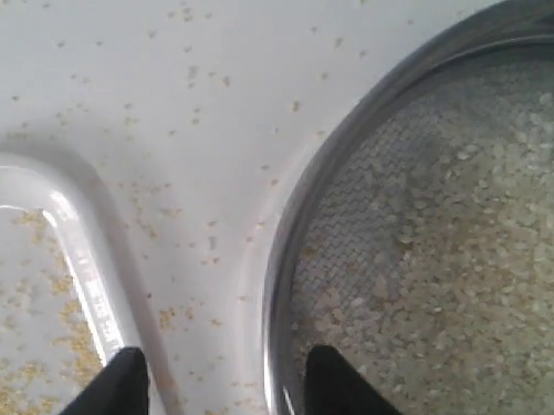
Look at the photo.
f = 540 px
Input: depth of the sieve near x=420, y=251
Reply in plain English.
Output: 19.5 cm, roughly.
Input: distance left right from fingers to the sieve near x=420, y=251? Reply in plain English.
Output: For the sieve near x=420, y=251: 7.0 cm to the right.
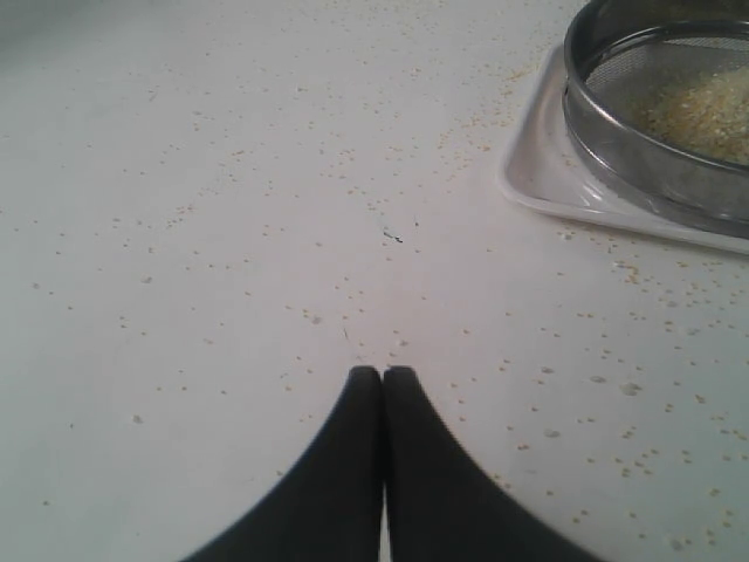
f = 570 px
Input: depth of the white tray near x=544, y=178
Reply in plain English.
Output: 34.3 cm, roughly.
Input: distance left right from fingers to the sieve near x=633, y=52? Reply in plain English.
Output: For the sieve near x=633, y=52: 17.8 cm to the right.
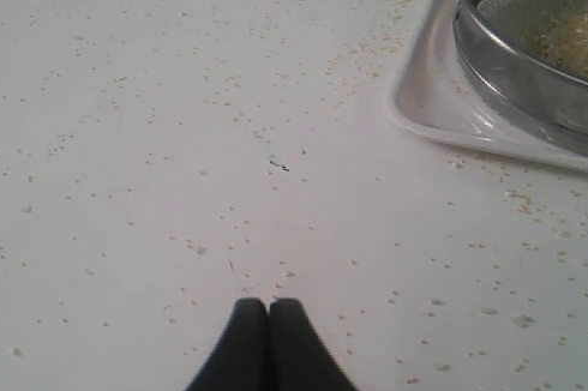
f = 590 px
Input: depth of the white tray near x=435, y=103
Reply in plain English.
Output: 34.4 cm, roughly.
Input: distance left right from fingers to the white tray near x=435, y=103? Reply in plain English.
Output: For the white tray near x=435, y=103: 10.1 cm to the right.
